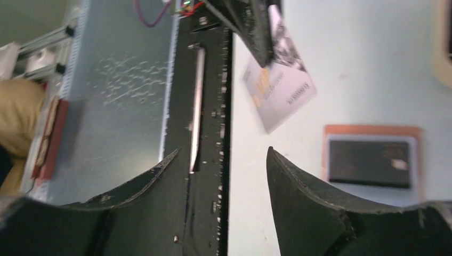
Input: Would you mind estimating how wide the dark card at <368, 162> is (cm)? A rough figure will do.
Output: 5 centimeters
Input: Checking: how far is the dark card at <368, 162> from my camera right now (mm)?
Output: 271 millimeters
